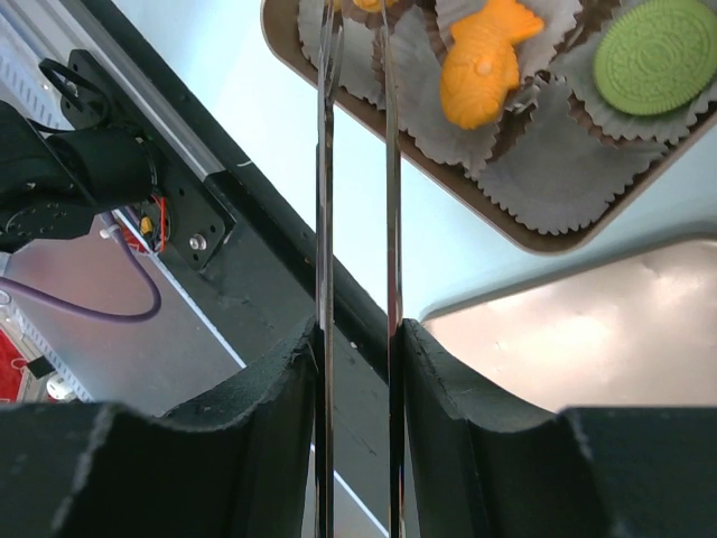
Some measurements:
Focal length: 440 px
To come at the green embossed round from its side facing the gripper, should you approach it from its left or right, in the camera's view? left
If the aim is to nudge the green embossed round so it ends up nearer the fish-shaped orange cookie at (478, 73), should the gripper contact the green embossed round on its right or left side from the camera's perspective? right
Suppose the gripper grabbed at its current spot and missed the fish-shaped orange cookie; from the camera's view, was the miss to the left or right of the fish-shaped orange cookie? left
